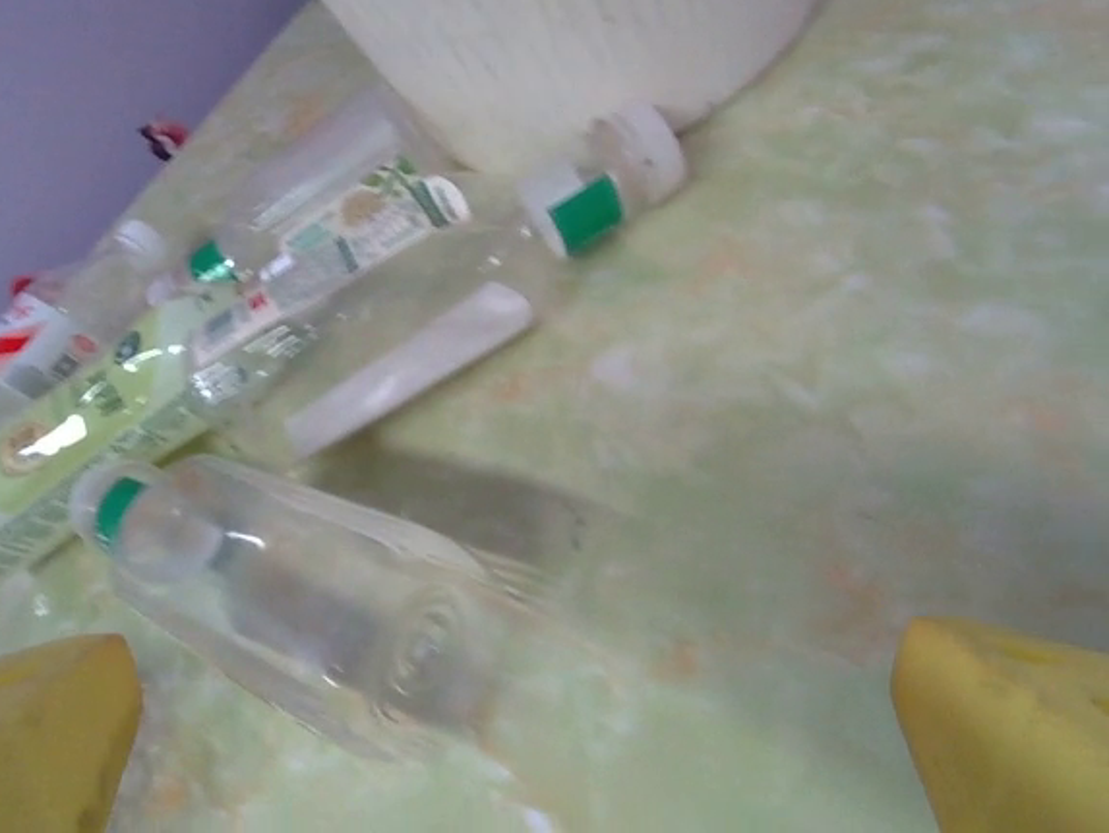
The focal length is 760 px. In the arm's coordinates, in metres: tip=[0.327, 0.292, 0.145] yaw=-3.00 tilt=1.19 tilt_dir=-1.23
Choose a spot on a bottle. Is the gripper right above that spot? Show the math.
Bottle: at (349, 615)
Going straight down, the gripper lands at: (757, 827)
Gap right in the picture ≈ -0.087 m
Gap up in the picture ≈ 0.051 m
Picture right, in the arm's axes = (cos(yaw), sin(yaw)) = (cos(-3.00), sin(-3.00)) = (-0.990, -0.141)
Picture up, in the arm's axes = (-sin(yaw), cos(yaw)) = (0.141, -0.990)
Move = gap right × picture right + gap up × picture up = -0.087 × (-0.990, -0.141) + 0.051 × (0.141, -0.990) = (0.093, -0.038) m
Target = tip + move = (0.327, 0.292) + (0.093, -0.038) = (0.420, 0.254) m
Distance to move = √(0.093² + (-0.038)²) = 0.100 m
Lined up (within 0.02 m)? 0.100 ≥ 0.02, so no
